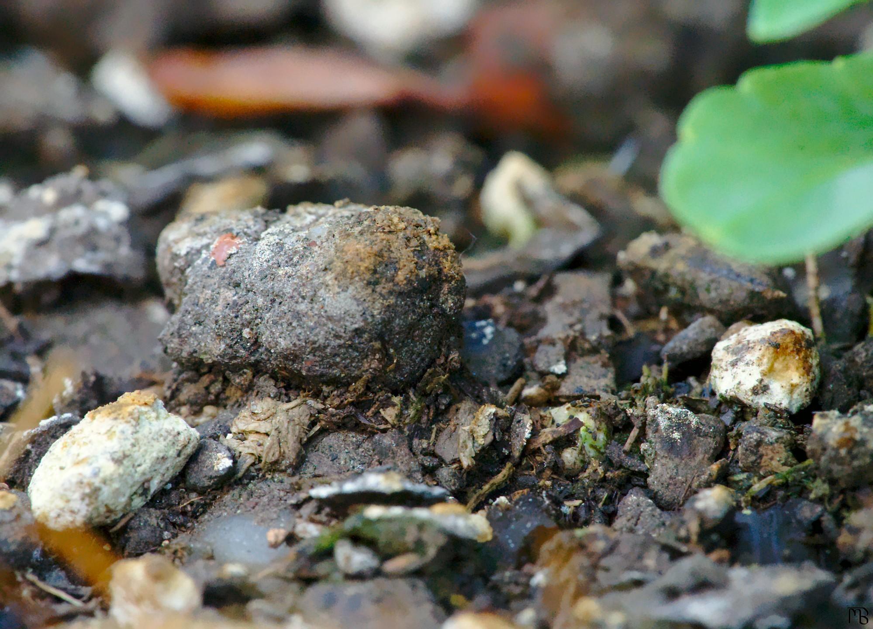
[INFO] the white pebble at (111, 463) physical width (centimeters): 0.8
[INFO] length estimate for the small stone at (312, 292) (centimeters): 2.5
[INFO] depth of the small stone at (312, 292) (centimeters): 8.4
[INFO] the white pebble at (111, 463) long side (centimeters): 1.4
